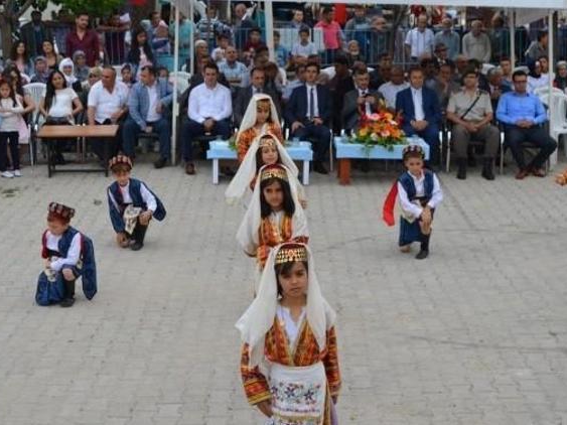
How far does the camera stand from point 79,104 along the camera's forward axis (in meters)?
17.6

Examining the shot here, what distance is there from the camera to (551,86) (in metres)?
17.1

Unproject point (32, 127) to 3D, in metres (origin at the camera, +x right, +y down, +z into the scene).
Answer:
(-3.37, -1.14, 17.44)

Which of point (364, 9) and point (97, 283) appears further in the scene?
point (364, 9)

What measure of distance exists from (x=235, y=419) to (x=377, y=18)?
1468cm

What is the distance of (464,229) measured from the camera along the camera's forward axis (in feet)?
45.8

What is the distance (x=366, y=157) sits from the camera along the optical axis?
16.1 m

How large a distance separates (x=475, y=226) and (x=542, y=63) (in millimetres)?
6027

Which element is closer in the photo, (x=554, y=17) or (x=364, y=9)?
(x=554, y=17)

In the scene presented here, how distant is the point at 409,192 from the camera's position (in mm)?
12449

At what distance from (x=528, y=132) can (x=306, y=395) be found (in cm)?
1107

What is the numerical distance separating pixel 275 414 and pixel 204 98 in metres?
11.0

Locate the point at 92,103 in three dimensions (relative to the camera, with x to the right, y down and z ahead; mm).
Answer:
(-2567, -1466, 17415)

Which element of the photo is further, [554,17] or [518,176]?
[554,17]

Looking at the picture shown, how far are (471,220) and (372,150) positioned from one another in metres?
2.09

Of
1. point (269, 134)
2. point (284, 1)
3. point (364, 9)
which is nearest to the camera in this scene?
point (269, 134)

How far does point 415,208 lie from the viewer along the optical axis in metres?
12.4

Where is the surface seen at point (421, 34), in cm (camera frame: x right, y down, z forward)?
(222, -286, 2094)

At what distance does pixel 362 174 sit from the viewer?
17.2 m

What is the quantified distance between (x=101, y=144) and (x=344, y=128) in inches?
129

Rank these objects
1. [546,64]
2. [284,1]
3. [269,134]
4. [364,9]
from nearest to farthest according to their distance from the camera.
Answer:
[269,134] < [284,1] < [546,64] < [364,9]

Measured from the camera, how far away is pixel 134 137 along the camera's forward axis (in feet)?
57.2

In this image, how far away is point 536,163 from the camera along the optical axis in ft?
55.2
